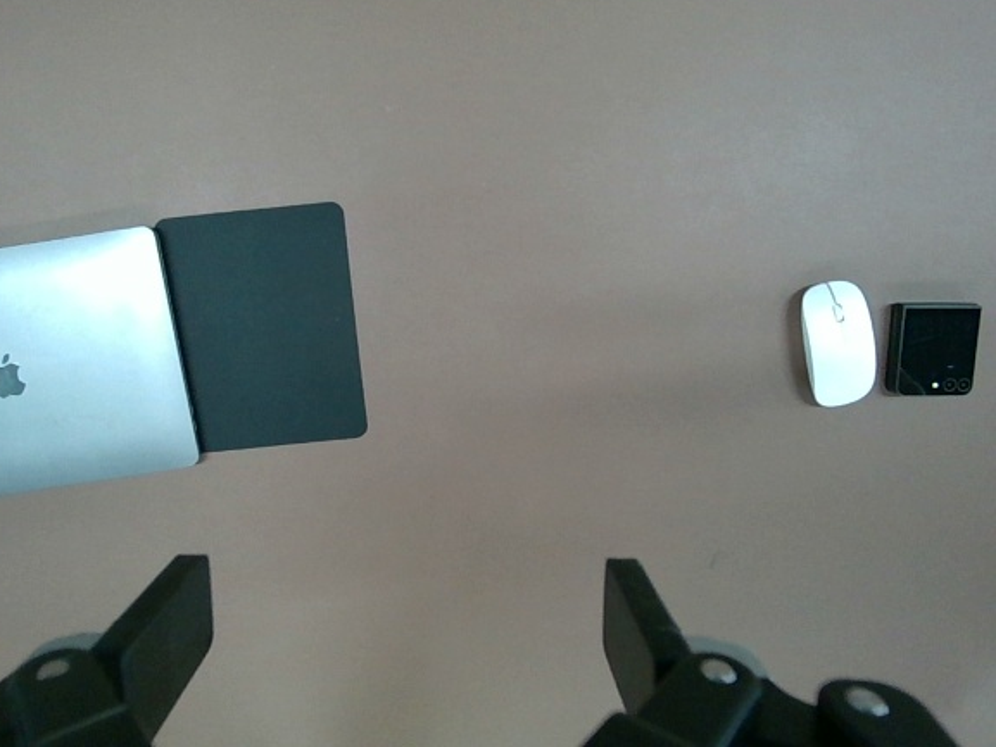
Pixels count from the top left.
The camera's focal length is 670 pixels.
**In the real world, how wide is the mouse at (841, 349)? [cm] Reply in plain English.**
The span of the mouse at (841, 349) from edge to edge is 6.3 centimetres.

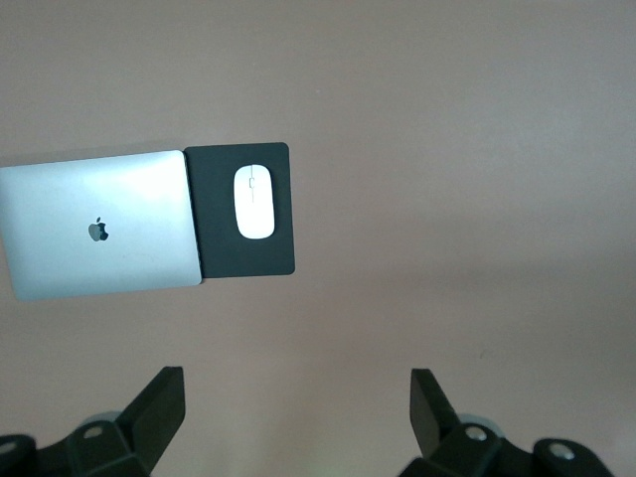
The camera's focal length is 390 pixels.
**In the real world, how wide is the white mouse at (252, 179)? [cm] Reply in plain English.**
The span of the white mouse at (252, 179) from edge to edge is 5.9 centimetres.

